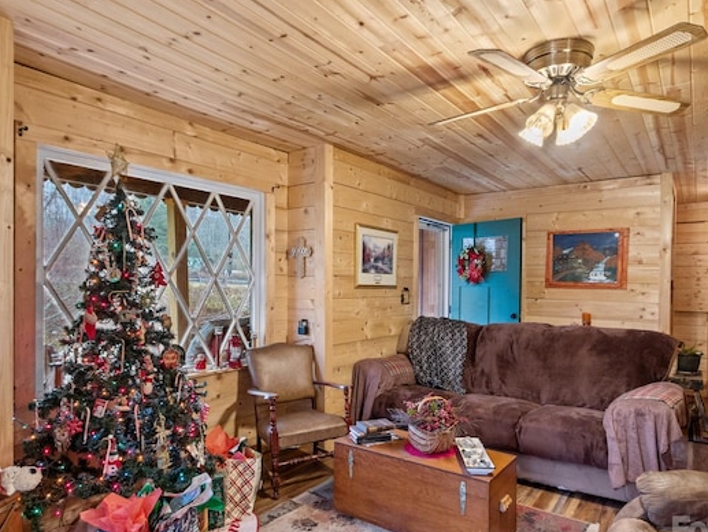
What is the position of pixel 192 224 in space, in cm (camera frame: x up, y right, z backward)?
(29, -112, -330)

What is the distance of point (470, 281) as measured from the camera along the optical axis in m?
5.19

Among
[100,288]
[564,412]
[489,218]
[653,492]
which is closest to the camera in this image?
[653,492]

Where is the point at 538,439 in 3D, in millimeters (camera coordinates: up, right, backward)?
(-1097, 1173, -2894)

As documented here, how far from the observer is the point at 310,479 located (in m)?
3.17

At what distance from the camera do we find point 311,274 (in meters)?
3.72

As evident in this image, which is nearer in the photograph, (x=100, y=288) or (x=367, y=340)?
(x=100, y=288)

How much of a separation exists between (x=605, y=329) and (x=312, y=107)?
2.68m

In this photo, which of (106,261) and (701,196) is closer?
(106,261)

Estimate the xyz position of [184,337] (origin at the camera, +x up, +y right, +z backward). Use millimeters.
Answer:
(-492, -1157, -3242)

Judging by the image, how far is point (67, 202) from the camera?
2682 mm

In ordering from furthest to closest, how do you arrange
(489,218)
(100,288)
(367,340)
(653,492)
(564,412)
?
(489,218)
(367,340)
(564,412)
(100,288)
(653,492)

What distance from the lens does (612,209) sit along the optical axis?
451 cm

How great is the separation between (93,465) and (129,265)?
3.11 ft

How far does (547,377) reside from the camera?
3.47m

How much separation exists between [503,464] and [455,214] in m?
3.52

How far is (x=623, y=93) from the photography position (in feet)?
6.54

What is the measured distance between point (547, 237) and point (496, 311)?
961 millimetres

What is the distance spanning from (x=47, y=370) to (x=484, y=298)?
4033 mm

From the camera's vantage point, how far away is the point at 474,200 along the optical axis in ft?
17.9

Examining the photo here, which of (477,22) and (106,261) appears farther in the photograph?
(106,261)

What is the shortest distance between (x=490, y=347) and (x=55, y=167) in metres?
3.24

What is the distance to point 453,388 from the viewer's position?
148 inches
